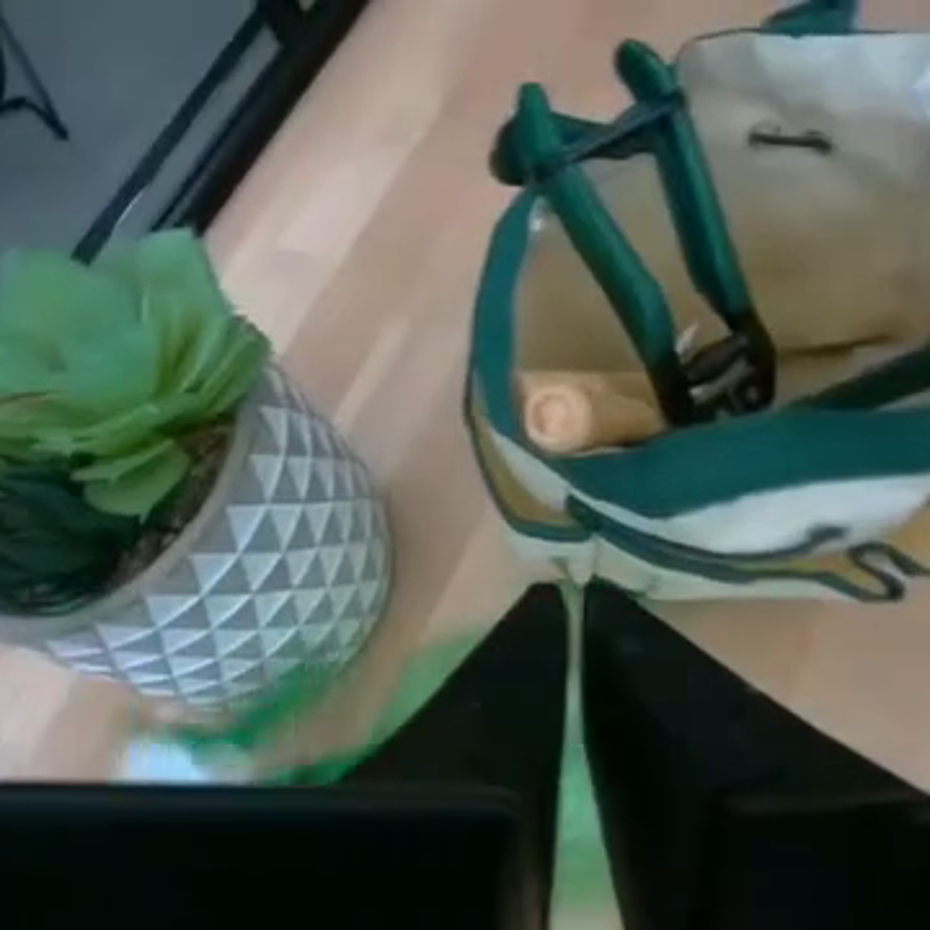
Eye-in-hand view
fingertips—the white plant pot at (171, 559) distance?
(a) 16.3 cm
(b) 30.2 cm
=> a
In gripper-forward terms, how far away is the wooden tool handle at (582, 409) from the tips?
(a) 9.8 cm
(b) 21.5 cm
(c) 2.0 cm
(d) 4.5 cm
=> a
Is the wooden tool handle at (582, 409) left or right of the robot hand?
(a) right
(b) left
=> a
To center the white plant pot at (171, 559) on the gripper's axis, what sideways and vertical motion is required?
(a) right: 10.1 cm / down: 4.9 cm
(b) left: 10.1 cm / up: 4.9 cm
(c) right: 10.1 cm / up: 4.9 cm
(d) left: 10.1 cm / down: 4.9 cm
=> d
